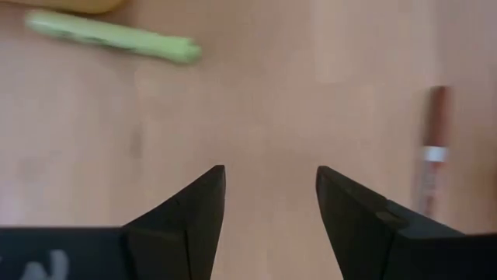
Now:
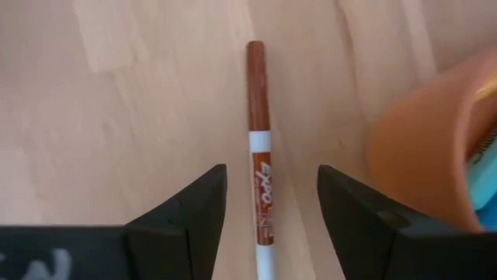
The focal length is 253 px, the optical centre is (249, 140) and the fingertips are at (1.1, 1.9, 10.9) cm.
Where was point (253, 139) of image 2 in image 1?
[432, 151]
